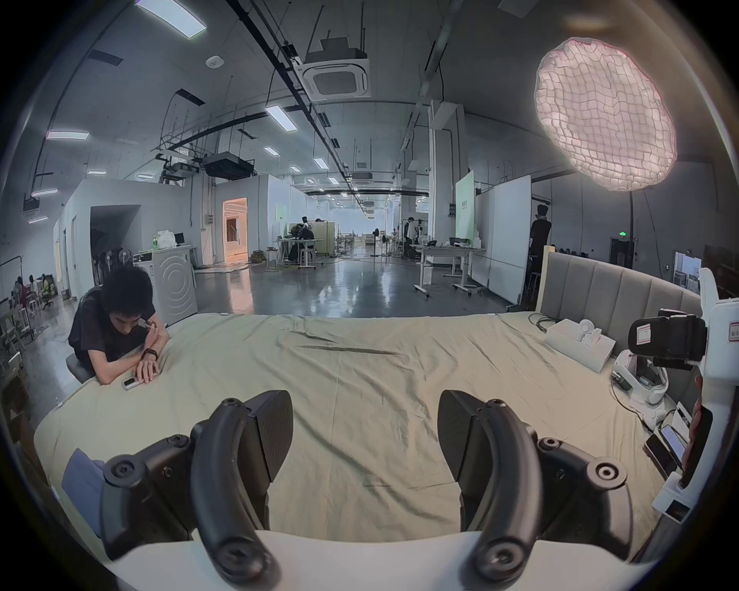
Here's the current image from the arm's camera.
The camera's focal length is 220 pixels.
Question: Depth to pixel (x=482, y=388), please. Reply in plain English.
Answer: Seen from the camera, pixel (x=482, y=388) lies at a depth of 0.50 m.

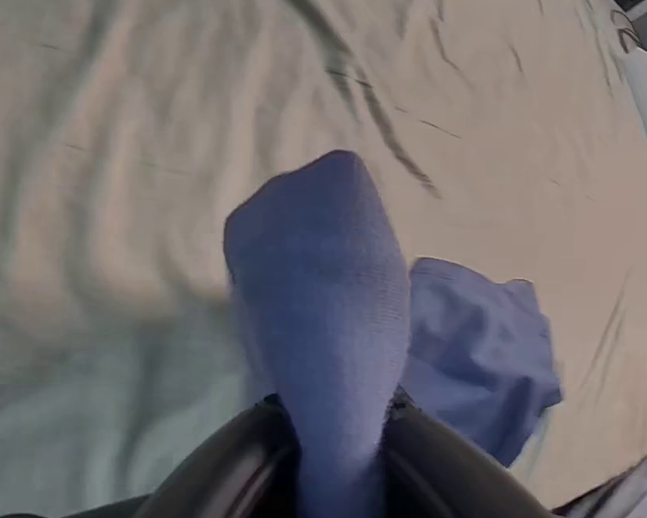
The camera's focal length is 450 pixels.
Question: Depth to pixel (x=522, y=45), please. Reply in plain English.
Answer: Seen from the camera, pixel (x=522, y=45) lies at a depth of 0.56 m.

